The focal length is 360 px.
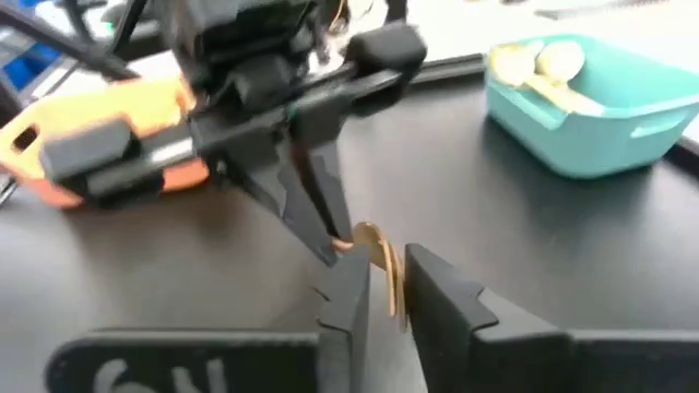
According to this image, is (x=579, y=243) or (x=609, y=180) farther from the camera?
(x=609, y=180)

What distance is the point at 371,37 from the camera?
0.610 feet

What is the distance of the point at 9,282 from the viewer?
1.051 feet

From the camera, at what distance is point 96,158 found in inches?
5.44

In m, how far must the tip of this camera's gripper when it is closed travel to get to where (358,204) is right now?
0.246

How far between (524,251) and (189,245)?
30.0 cm

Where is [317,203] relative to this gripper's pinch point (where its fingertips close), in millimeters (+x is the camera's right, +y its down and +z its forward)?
(-30, -16, 74)

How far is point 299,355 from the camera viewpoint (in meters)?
0.034

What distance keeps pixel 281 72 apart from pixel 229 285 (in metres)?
0.195

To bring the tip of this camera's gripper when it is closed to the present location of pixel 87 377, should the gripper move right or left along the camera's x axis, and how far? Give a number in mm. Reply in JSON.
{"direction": "left", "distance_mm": 37}

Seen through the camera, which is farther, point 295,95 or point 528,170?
point 528,170

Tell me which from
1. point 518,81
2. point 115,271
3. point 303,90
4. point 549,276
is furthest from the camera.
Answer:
point 518,81

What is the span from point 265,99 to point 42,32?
449mm

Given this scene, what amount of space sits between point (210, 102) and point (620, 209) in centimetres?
34.8

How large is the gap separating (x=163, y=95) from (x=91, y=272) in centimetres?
23.2

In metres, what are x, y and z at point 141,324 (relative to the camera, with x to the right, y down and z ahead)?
(-0.165, 0.098, 0.272)

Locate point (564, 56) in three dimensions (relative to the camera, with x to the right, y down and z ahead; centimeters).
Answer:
(26.5, -17.9, 44.2)

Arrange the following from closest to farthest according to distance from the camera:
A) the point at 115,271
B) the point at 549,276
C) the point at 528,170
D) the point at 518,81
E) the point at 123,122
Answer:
the point at 123,122
the point at 549,276
the point at 115,271
the point at 528,170
the point at 518,81

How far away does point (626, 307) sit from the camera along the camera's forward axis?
0.245 metres

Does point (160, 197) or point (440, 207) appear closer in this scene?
point (440, 207)

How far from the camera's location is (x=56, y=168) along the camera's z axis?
13.3 centimetres

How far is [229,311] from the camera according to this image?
274 mm

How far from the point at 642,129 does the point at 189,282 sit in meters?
0.410

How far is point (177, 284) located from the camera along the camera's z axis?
0.985 feet

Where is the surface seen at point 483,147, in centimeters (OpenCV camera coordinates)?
(15.0, -5.9, 41.2)

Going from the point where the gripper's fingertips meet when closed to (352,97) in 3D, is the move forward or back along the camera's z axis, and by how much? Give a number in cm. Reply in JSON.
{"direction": "forward", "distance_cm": 7.2}

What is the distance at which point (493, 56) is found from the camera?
0.438 meters
